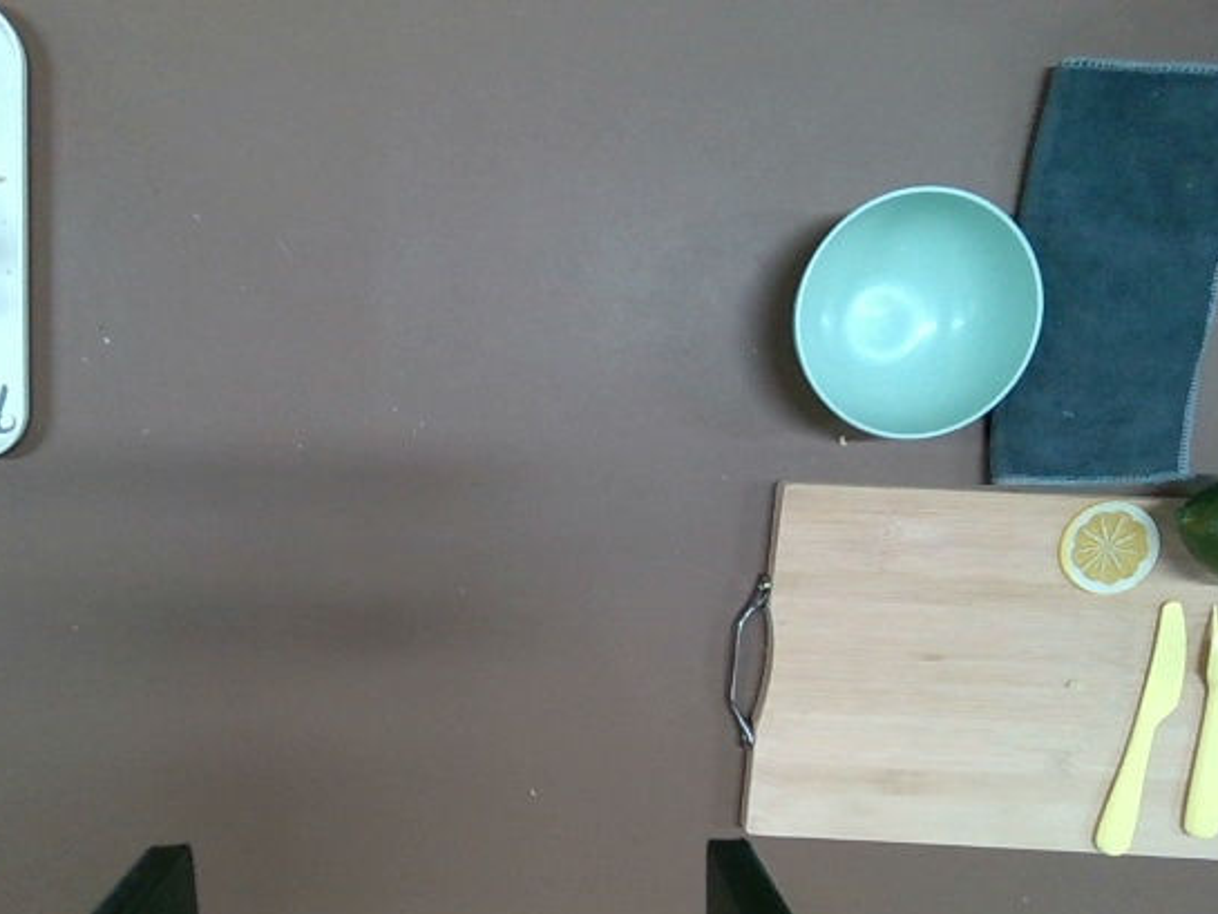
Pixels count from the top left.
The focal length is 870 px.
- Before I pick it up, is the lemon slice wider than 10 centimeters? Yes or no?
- no
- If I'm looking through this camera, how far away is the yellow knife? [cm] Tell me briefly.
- About 55.4 centimeters from the camera.
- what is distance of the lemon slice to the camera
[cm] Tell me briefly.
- 52.9 centimeters, roughly.
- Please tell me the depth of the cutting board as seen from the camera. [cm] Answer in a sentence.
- The depth is 55.1 centimeters.
